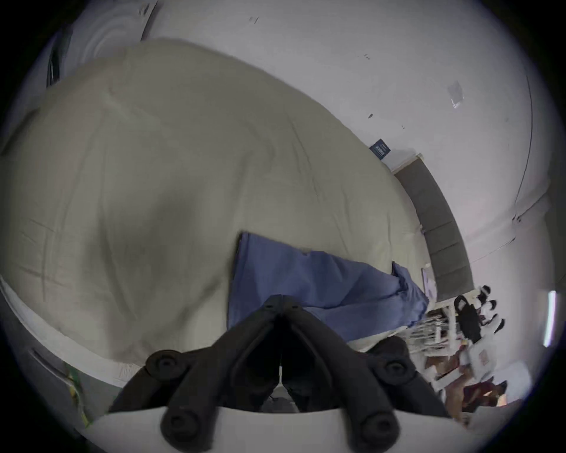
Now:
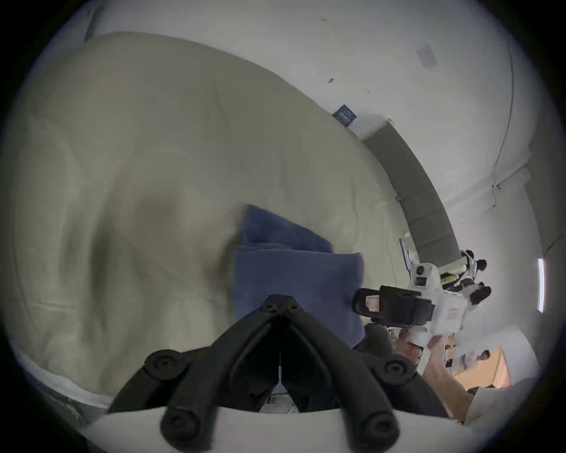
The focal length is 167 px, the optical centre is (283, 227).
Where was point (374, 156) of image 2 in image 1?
[404, 189]
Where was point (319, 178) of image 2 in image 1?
[368, 214]
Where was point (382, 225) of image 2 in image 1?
[408, 255]
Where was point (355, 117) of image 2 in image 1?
[389, 150]
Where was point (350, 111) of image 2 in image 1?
[385, 145]
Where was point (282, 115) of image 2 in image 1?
[339, 155]
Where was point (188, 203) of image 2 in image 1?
[301, 229]
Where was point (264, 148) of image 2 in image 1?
[335, 188]
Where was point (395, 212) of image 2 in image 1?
[419, 243]
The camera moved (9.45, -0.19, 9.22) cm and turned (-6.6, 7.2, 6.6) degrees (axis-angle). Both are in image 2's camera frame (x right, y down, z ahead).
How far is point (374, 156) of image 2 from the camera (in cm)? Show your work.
Same point in image 1: (404, 189)
Lens distortion: too large to triangulate
Depth by eye ≈ 108.7 cm
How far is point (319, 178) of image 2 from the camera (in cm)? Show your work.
Same point in image 1: (368, 214)
Lens distortion: too large to triangulate
Depth by eye ≈ 36.5 cm
